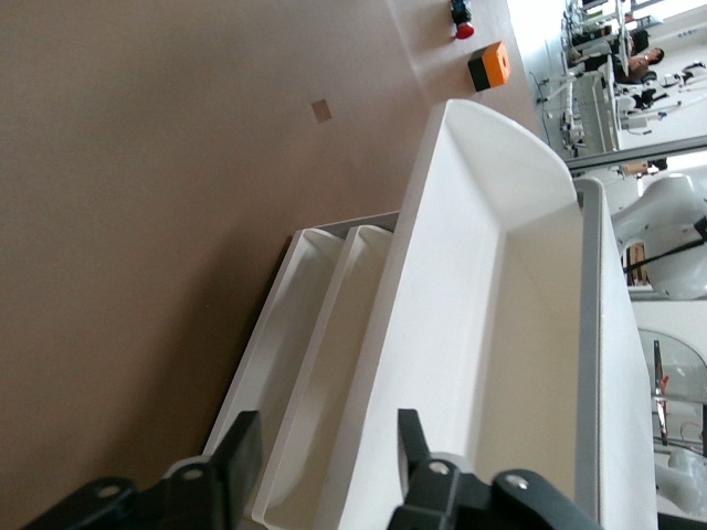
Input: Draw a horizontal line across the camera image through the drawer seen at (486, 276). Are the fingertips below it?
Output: Yes.
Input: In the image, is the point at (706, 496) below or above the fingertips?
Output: In the image, the point at (706, 496) is below the fingertips.
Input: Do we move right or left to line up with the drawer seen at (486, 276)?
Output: I'm going with right.
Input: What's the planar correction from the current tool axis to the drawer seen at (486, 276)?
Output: Shift 4.4 inches right and 1.6 inches up.
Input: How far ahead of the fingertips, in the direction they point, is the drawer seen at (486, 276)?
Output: Estimated 6.8 inches.
